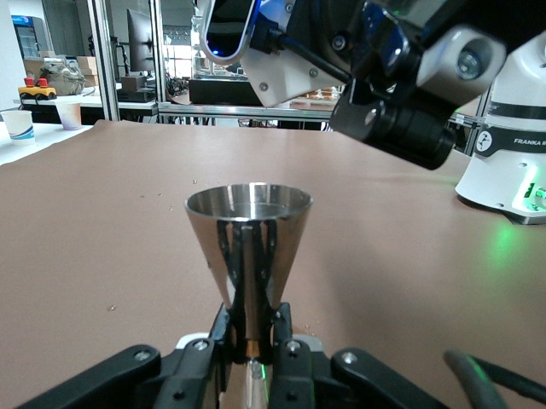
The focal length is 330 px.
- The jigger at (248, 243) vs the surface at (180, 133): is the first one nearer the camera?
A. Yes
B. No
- A
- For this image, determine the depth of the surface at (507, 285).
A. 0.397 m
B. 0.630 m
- A
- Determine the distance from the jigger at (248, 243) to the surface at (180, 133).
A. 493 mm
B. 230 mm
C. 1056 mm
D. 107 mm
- C
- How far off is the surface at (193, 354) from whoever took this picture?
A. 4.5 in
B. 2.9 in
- A
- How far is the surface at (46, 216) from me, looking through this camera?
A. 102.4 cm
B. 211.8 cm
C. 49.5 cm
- C
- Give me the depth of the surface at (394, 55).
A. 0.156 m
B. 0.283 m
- A
